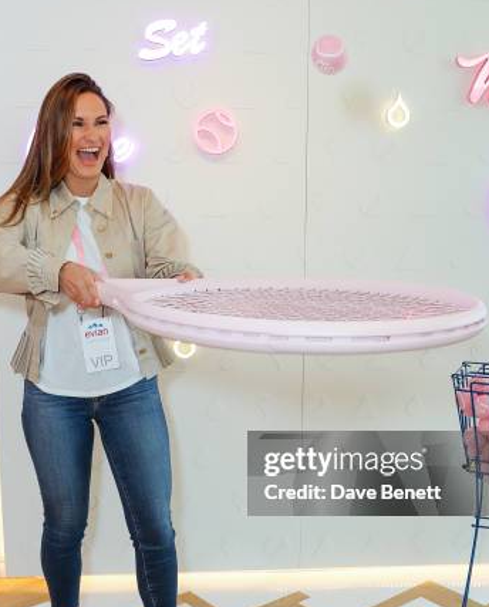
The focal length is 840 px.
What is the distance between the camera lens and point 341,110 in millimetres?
2466

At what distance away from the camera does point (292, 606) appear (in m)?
2.47

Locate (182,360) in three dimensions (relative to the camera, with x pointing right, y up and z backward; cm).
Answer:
(-19, -17, -253)

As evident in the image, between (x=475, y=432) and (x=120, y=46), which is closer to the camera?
(x=475, y=432)

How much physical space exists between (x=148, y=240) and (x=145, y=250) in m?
0.03

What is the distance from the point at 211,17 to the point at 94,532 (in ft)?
5.17

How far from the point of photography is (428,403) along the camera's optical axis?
263cm

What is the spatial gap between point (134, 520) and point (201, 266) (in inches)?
33.2

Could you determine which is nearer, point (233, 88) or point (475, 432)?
point (475, 432)

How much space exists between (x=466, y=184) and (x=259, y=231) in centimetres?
65

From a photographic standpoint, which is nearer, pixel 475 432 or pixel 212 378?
pixel 475 432

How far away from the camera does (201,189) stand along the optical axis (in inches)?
96.9

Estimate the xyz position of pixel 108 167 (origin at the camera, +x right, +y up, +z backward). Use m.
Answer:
(-0.33, 0.33, -2.03)

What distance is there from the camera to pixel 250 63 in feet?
7.95

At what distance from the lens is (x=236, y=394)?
8.40 feet

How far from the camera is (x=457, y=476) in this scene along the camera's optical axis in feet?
8.82

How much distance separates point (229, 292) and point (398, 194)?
0.93 meters

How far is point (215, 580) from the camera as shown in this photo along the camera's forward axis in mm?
2617

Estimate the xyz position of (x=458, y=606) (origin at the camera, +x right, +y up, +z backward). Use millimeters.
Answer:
(640, -905, -2474)

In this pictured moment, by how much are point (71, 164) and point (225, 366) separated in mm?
894

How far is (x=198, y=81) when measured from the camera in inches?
95.2
